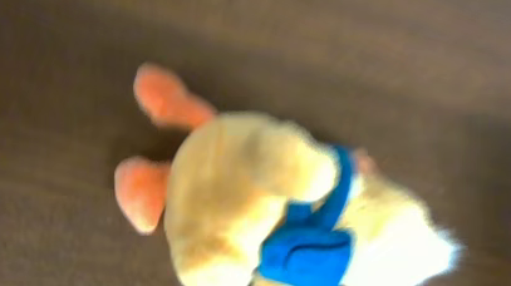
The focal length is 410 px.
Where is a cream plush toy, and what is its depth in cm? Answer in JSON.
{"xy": [251, 172], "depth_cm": 14.4}
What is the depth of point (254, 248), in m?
0.15
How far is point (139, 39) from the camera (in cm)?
21.6
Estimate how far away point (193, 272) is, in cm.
14.6
